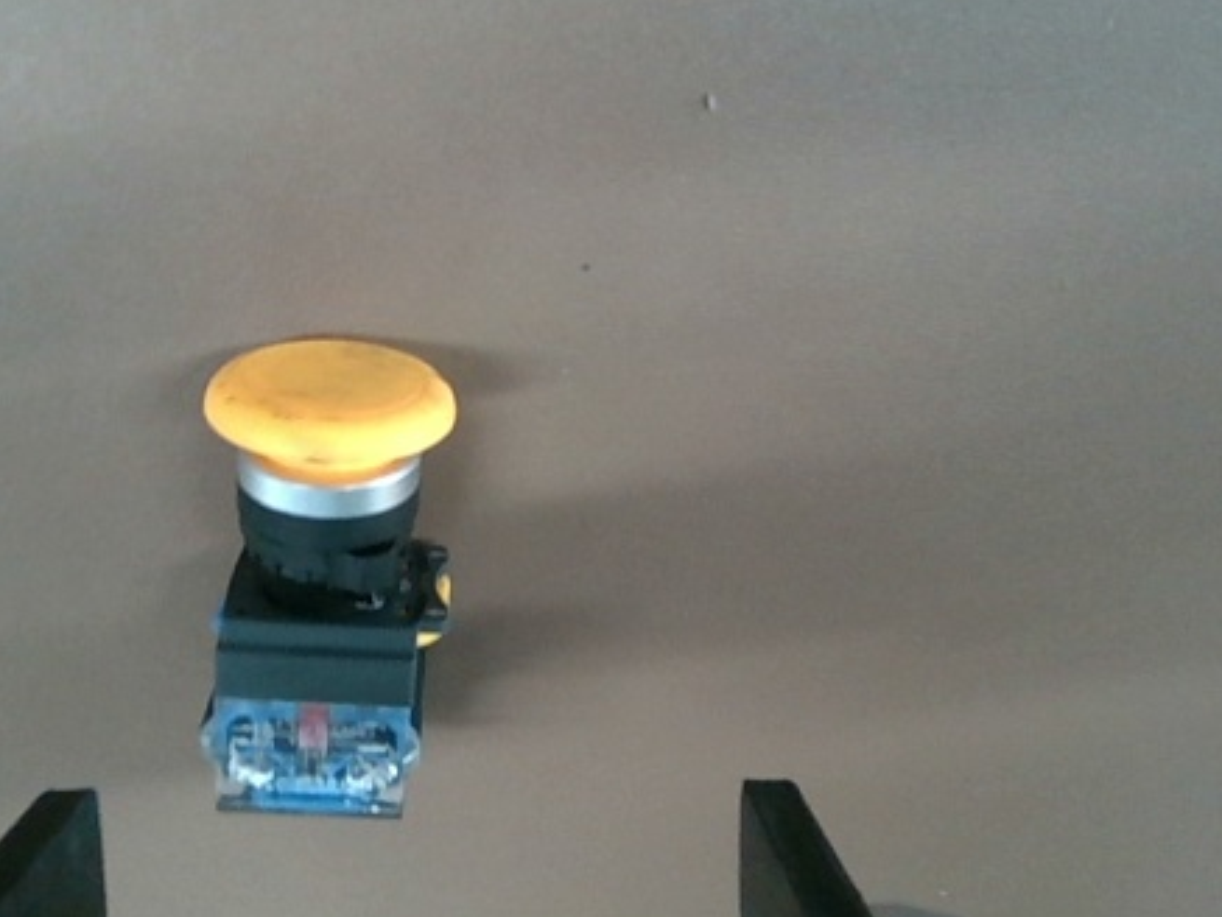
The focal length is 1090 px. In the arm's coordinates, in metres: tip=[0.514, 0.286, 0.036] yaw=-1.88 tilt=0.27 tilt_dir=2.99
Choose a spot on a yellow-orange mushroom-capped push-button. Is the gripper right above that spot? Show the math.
Yellow-orange mushroom-capped push-button: at (334, 613)
Going straight down, the gripper lands at: (429, 719)
Offset right in the image ≈ -0.015 m
Offset up in the image ≈ 0.021 m
Image right, in the arm's axes = (cos(yaw), sin(yaw)) = (cos(-1.88), sin(-1.88)) = (-0.304, -0.953)
Image up, in the arm's axes = (-sin(yaw), cos(yaw)) = (0.953, -0.304)
Move = offset right · image right + offset up · image up = -0.015 · (-0.304, -0.953) + 0.021 · (0.953, -0.304) = (0.025, 0.008) m
New position = tip + move = (0.514, 0.286) + (0.025, 0.008) = (0.539, 0.294) m
Distance to move = √(0.025² + 0.008²) = 0.026 m
Lined up (within 0.02 m)? 0.026 ≥ 0.02, so no
